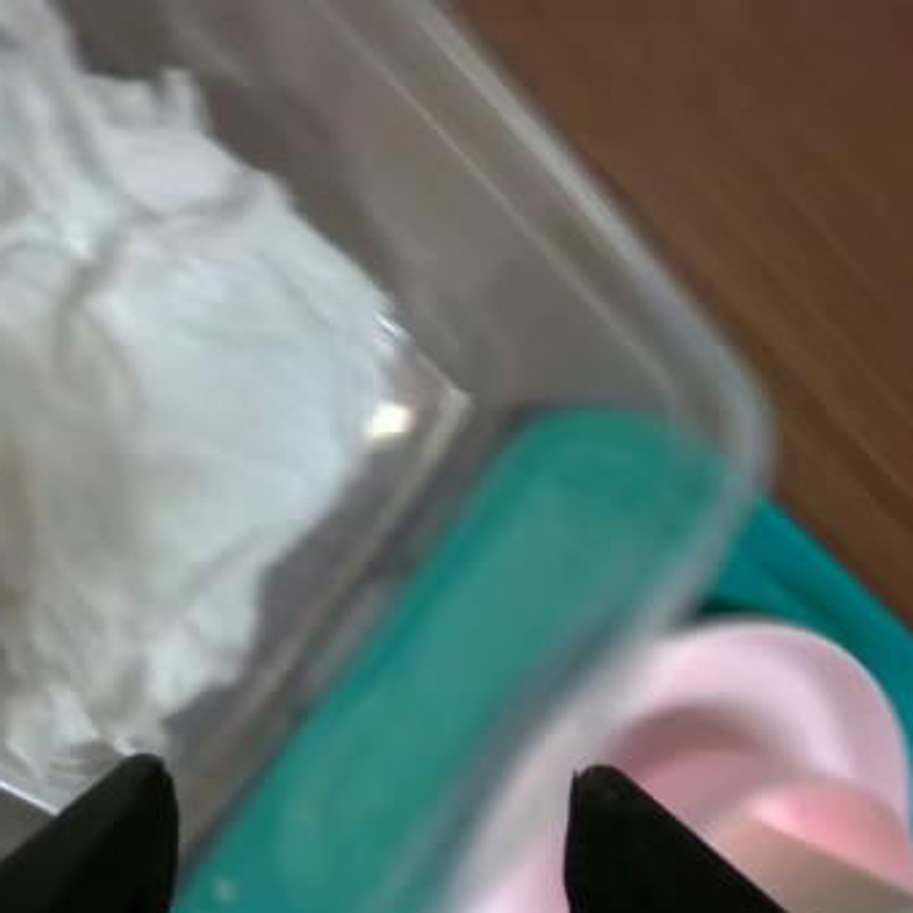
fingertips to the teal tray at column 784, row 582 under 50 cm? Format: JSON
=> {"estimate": true}
